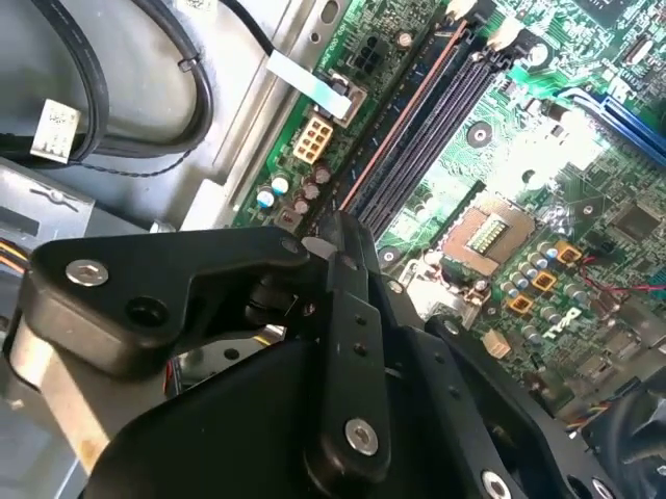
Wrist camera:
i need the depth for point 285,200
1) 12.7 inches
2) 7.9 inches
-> 2
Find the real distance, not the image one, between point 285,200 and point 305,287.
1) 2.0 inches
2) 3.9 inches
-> 2
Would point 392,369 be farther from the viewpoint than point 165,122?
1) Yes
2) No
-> 2
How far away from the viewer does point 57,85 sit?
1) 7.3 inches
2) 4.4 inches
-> 1
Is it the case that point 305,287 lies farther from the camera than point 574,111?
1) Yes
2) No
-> 2
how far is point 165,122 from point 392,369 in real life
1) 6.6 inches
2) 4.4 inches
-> 1
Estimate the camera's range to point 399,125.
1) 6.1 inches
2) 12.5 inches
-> 1
